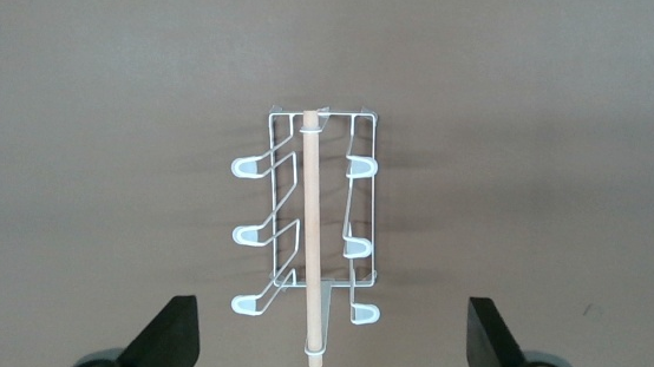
the wooden rod at pixel x=312, y=172 left-right relation to gripper = left
the wooden rod at pixel x=312, y=172 range from camera (centimeters) = 41
Up or down in image to aim the gripper at the wooden rod at pixel x=312, y=172 = up
